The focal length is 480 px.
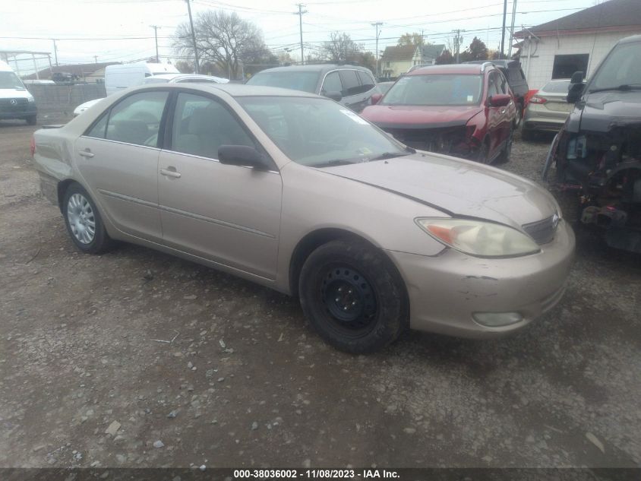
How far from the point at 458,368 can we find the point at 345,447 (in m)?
0.94

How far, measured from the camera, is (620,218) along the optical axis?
149 inches

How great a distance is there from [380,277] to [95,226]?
3021mm

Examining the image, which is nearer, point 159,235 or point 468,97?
point 159,235

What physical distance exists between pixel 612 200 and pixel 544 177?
1949 millimetres

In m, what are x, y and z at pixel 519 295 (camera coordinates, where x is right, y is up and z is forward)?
(1.05, -0.29, 2.52)

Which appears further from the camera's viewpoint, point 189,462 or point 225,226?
point 225,226

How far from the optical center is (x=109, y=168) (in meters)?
4.05

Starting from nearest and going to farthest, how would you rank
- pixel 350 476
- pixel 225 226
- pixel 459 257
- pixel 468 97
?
pixel 350 476, pixel 459 257, pixel 225 226, pixel 468 97

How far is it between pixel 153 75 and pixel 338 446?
1615cm

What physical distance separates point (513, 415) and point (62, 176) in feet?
13.9

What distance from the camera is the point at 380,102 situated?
24.3 ft

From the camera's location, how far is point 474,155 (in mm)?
6123

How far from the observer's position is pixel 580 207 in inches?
175

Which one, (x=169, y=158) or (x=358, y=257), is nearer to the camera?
(x=358, y=257)

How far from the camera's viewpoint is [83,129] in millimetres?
4381

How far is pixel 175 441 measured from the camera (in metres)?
2.30

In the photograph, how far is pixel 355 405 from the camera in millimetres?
2529

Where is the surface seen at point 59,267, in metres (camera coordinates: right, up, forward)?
(-2.39, -0.25, 4.38)

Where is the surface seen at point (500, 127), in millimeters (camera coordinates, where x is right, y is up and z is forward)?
(2711, 1701, 7182)

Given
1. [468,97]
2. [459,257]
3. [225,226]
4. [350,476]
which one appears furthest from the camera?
[468,97]

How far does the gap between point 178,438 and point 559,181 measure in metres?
4.20

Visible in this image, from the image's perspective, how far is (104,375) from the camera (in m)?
2.81
